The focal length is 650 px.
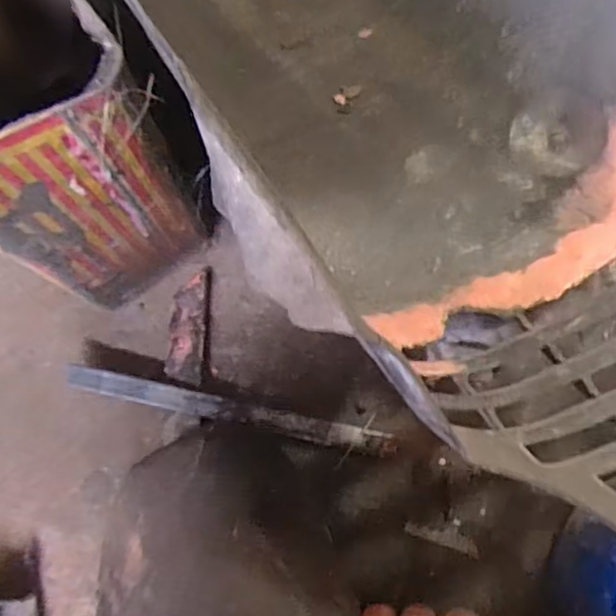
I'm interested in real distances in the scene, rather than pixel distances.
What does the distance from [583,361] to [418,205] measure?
164 mm

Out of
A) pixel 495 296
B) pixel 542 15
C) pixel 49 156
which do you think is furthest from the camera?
pixel 542 15

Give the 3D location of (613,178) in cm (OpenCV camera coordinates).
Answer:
(19.3, -8.2, 41.1)

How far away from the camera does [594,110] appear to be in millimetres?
432

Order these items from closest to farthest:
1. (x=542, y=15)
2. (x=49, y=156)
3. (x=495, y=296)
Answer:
(x=49, y=156)
(x=495, y=296)
(x=542, y=15)

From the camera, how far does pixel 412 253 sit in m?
0.445

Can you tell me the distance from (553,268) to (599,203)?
0.175 feet

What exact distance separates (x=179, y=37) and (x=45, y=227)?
254 mm

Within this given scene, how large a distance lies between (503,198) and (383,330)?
136 millimetres

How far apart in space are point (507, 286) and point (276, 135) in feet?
0.695

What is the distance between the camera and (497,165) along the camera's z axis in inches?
17.98

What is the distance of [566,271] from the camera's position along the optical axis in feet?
1.303

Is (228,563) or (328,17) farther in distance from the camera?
(328,17)

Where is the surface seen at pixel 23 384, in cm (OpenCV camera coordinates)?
(-21.7, 5.9, 49.6)

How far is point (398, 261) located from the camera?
17.44 inches

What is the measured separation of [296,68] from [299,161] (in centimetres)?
8.2

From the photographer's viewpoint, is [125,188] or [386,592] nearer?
[125,188]

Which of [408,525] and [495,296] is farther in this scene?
[408,525]

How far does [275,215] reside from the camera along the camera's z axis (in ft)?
0.766

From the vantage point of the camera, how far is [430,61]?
1.624 ft

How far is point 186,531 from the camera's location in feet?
1.111

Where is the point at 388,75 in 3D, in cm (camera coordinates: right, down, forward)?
(6.3, -18.0, 50.4)

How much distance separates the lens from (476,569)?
45.6 cm
